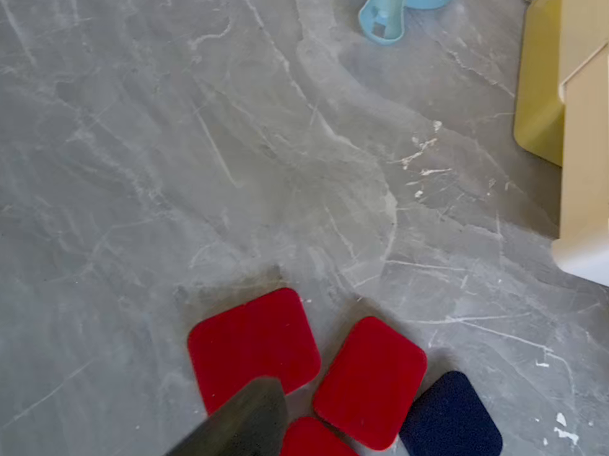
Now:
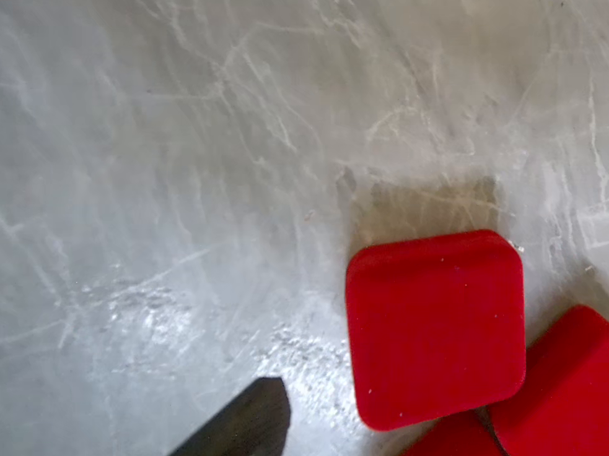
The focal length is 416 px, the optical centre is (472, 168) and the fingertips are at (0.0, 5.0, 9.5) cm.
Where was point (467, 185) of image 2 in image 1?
[261, 274]
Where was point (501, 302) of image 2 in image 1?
[293, 322]
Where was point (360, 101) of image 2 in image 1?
[181, 247]
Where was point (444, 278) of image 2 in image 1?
[249, 316]
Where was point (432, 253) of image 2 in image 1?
[240, 307]
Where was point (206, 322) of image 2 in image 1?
[91, 413]
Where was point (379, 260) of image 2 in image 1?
[207, 322]
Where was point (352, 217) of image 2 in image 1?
[188, 314]
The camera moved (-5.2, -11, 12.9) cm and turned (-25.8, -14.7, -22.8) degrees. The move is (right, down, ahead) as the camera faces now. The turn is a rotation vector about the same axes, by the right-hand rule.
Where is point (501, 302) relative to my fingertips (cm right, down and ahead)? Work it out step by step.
In image 1: (293, 322)
Lens distortion: small
Without the rotation = (293, 322) rotated by (25.8, 14.7, 22.8) degrees = (406, 75)
Parallax in y = 75 − 302 = -227 px
Pixels from centre = 75 − 168 = -93 px
Depth = (focal length × move down − pixels from centre × move ahead) ÷ parallax = (416 × (-11) − (-93) × 12.9) ÷ (-227) = (-4576 − (-1199.7)) ÷ (-227) = -3376.3 ÷ (-227) = 14.9 cm
Right of the camera ≈ 1.0 cm
Down from the camera ≈ 4.5 cm
Offset = (right, down, depth) − fingertips = (1.0, 4.5, 14.9) − (0.0, 5.0, 9.5) = (1.0, -0.5, 5.4) cm
Between the fingers? no
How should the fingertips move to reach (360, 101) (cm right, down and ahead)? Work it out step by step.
In image 1: (181, 247)
Lens distortion: small, but non-square pixels can throw off triangulation
Estimated depth ≈ 13.9 cm
Right of the camera = (x − centre x) × depth ÷ focal length = (360 − 472) × 13.9 ÷ 416 = -3.7 cm
Down from the camera = (y − centre y) × depth ÷ focal length = (101 − 168) × 13.9 ÷ 416 = -2.2 cm
Offset = (right, down, depth) − fingertips = (-3.7, -2.2, 13.9) − (0.0, 5.0, 9.5) = (-3.7, -7.2, 4.4) cm
Between the fingers? no
